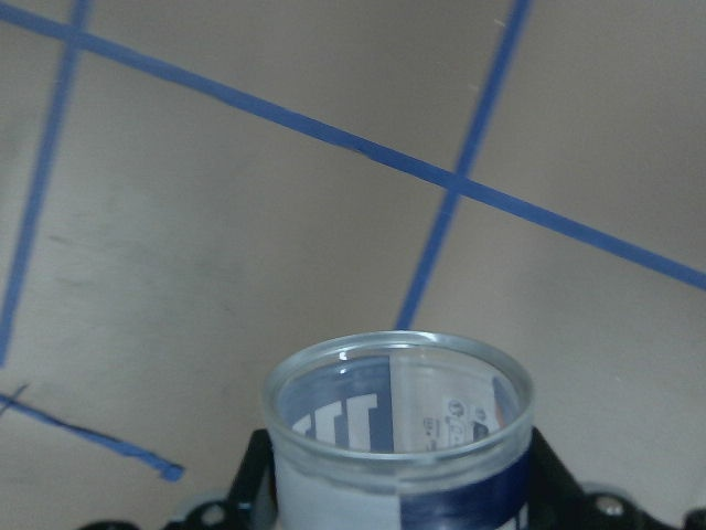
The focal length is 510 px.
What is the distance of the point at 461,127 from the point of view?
32.1cm

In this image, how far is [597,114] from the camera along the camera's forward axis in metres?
0.320

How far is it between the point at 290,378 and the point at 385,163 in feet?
0.619

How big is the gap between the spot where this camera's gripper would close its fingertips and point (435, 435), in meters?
0.022

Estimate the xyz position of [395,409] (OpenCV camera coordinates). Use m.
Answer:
(0.014, 0.050, 0.181)

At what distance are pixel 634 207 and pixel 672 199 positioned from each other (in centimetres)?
2.5

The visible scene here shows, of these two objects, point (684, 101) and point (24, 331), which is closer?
point (684, 101)

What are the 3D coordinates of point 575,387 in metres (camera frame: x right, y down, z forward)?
(0.152, 0.082, 0.351)

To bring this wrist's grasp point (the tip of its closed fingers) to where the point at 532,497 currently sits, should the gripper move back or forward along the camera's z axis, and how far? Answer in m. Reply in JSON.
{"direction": "back", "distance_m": 0.027}

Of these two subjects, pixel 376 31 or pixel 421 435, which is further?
pixel 376 31

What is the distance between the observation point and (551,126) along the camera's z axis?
0.322 meters

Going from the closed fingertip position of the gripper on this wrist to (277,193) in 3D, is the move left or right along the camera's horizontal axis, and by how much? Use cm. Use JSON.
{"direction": "left", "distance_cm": 6.1}

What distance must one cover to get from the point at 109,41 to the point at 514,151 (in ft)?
0.849

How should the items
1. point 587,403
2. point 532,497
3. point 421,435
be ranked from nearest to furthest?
1. point 532,497
2. point 421,435
3. point 587,403

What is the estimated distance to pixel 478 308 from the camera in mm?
341

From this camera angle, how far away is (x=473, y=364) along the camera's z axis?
178 mm

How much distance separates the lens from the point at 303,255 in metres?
0.334

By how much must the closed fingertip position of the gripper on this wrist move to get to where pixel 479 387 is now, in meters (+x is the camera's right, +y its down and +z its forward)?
(0.031, -0.016, 0.017)

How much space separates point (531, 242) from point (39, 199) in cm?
31.8

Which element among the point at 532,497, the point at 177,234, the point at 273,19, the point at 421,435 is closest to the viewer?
the point at 532,497

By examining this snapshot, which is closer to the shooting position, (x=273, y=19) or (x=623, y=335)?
(x=273, y=19)

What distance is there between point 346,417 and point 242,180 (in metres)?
0.195

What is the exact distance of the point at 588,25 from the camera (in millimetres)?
311

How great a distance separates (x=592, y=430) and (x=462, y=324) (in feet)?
0.398

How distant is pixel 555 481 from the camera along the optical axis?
119 millimetres

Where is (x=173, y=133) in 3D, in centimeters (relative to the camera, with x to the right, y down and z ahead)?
(-11.3, -8.4, 32.0)

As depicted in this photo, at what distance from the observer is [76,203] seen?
12.89 inches
